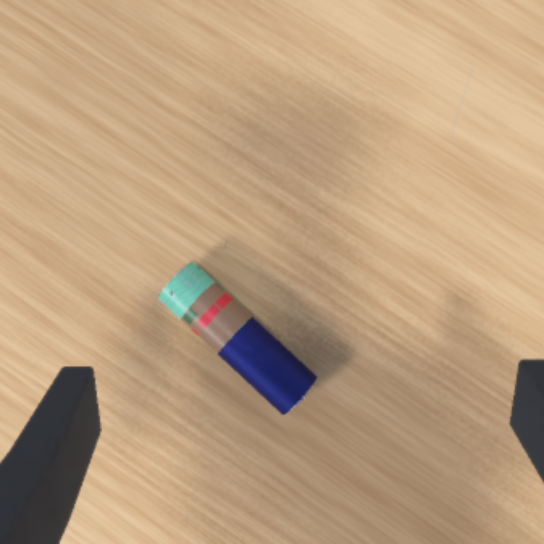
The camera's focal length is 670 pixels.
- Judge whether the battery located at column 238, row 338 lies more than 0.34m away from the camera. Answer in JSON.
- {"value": false}
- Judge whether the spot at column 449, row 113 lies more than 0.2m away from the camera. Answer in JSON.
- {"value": true}
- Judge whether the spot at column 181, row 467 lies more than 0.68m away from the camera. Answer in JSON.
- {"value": false}
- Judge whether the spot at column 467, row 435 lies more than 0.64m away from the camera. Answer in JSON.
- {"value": false}
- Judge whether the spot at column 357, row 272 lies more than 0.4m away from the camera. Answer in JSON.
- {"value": false}
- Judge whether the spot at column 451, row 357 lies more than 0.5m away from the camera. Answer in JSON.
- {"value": false}
